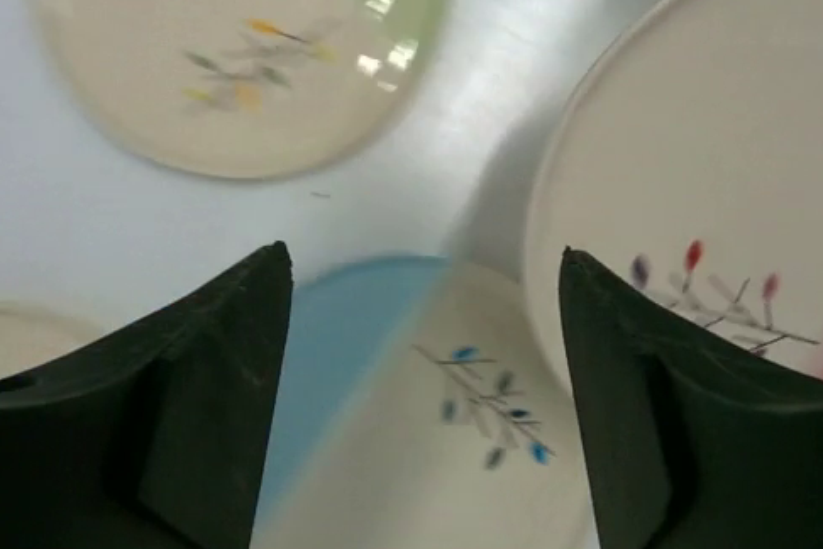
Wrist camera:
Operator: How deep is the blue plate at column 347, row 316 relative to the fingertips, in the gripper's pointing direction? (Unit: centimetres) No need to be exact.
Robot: 9 cm.
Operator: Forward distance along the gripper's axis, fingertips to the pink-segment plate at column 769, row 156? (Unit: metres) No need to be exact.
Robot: 0.08 m.
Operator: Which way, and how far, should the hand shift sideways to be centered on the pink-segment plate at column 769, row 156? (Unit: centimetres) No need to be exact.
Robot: Right by 12 cm.
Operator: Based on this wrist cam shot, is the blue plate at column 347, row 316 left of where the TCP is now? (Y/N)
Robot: Y.
